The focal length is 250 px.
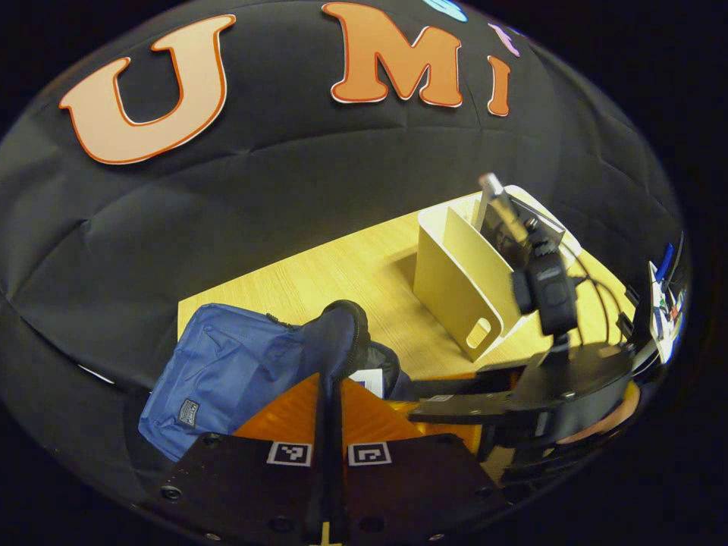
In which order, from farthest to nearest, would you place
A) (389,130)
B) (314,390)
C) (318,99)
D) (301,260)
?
1. (301,260)
2. (389,130)
3. (318,99)
4. (314,390)

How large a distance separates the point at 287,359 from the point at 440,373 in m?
0.259

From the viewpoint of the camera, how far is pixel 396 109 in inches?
15.89

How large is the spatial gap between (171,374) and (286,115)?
53.0 centimetres

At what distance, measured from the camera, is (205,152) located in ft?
0.980

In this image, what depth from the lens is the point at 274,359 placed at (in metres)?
0.303

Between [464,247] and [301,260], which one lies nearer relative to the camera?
[464,247]

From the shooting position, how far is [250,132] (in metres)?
0.313

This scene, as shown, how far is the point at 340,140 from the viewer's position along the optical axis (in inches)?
16.39

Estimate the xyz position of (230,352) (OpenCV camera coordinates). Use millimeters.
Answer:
(-192, 134, 301)

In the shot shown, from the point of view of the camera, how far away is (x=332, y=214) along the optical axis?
57.6 cm

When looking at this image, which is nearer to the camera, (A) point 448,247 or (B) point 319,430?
(B) point 319,430

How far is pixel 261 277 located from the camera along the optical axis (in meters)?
0.563

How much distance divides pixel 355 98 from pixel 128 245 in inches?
21.85

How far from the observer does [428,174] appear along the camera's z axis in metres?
0.629

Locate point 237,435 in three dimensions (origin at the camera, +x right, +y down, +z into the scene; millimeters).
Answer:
(-46, 74, 65)

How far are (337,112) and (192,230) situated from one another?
1.285 feet
